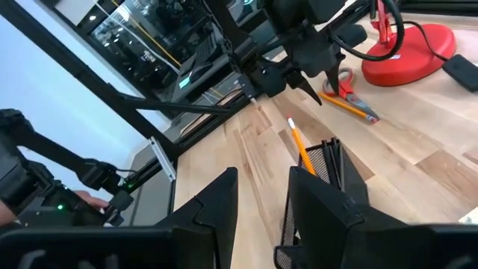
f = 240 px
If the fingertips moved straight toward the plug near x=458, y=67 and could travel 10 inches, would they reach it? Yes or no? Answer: No
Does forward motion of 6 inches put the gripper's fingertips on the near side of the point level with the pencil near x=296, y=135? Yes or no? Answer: Yes
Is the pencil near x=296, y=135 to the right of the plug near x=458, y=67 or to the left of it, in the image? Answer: Left
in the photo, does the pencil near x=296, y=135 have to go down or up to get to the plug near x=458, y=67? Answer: Up
